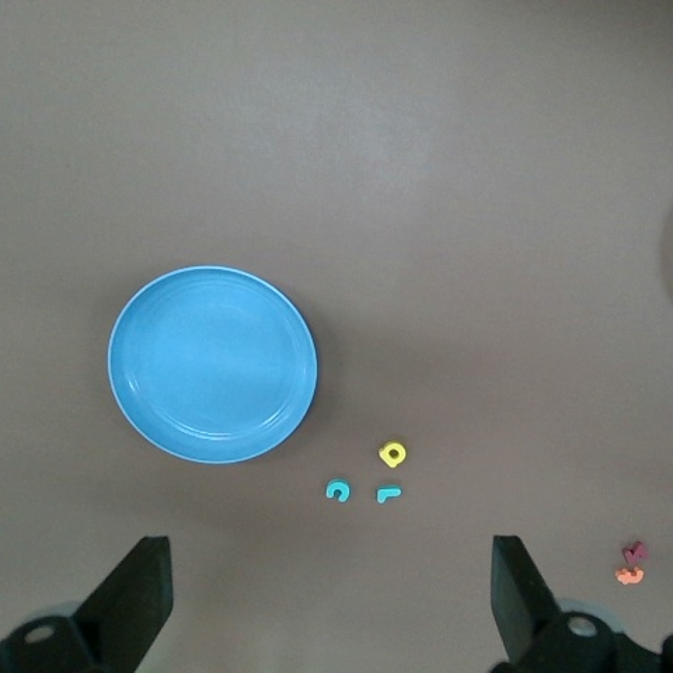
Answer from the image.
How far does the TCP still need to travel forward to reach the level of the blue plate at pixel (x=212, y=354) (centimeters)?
~37.8 cm

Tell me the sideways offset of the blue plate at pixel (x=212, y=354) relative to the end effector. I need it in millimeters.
Left: 144 mm

